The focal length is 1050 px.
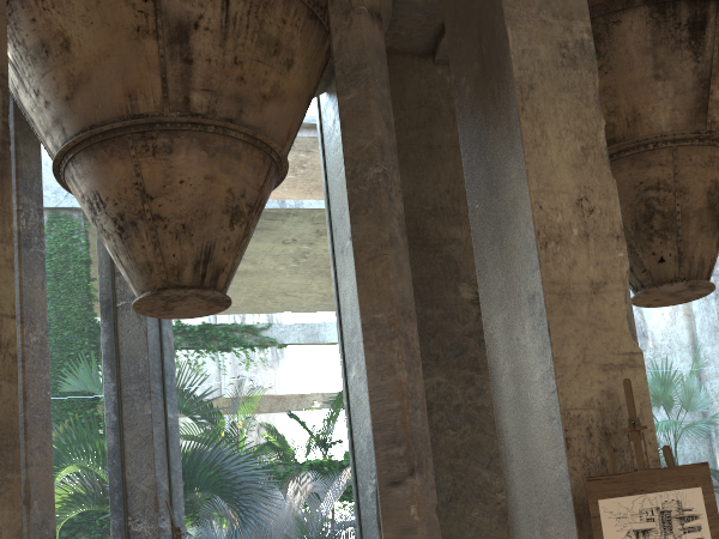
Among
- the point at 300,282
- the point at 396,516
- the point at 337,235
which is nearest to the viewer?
the point at 396,516

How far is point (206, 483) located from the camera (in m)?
40.7

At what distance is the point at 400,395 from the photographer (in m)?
7.58

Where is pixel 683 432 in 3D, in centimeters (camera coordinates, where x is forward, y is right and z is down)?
(4858, 1537, 771)

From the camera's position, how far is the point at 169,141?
28.3ft

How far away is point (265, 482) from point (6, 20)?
3314 cm

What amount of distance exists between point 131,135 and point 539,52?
3.38 meters

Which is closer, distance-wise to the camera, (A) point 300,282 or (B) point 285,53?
(B) point 285,53

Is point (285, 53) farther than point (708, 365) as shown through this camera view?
No

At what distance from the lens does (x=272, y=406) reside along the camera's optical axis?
170 feet

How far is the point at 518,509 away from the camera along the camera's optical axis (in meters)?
6.90

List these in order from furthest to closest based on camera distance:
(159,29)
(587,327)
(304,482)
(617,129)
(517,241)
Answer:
(304,482) > (617,129) > (159,29) > (517,241) > (587,327)

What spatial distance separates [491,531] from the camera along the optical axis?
32.4ft

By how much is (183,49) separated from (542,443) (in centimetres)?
429

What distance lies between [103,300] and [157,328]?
2830 centimetres

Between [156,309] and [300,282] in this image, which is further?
[300,282]

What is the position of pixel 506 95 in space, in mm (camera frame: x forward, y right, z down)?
(7080, 976, -1142)

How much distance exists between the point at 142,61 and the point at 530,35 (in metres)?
3.16

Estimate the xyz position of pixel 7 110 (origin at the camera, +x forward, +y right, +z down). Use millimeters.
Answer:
(7780, -2465, -1096)

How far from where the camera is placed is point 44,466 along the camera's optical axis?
9.78 m

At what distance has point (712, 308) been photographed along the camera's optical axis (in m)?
54.8

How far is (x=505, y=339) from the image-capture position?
711 centimetres

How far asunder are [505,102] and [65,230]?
1635 inches
